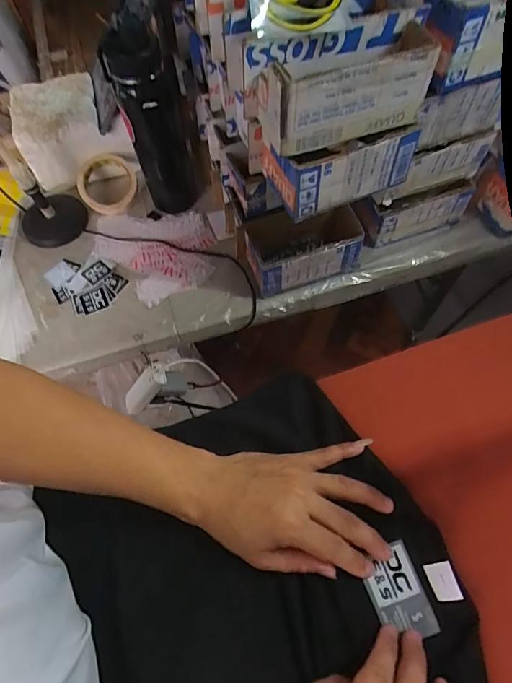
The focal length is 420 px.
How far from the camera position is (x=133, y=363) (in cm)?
104.2

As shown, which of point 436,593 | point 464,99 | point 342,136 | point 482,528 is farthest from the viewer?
point 464,99

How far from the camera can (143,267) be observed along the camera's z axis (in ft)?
2.221

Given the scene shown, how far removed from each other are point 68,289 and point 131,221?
160mm

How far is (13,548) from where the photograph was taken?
0.276 metres

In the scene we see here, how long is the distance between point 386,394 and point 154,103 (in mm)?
454

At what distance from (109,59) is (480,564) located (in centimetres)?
67.6

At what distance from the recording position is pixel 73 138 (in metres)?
0.674

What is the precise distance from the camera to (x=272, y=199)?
579mm

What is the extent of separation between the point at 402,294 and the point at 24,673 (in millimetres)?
1325

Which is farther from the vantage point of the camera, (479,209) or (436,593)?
(479,209)

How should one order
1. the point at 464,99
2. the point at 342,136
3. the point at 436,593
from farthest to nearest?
the point at 464,99 > the point at 342,136 > the point at 436,593

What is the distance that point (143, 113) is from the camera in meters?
0.583

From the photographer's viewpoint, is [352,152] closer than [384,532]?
No

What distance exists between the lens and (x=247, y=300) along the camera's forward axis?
0.630 meters

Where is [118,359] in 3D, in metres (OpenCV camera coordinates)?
(-0.207, 0.027, 0.625)

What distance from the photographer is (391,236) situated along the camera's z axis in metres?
0.642

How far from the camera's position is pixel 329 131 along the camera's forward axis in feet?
1.309

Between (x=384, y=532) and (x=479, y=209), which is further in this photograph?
(x=479, y=209)

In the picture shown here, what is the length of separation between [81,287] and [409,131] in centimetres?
51.1

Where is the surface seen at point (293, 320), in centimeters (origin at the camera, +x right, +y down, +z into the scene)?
(13.0, -7.5, 145.4)

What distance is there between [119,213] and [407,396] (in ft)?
1.871

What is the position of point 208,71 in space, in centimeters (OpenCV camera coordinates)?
(-6.0, -33.7, 51.8)
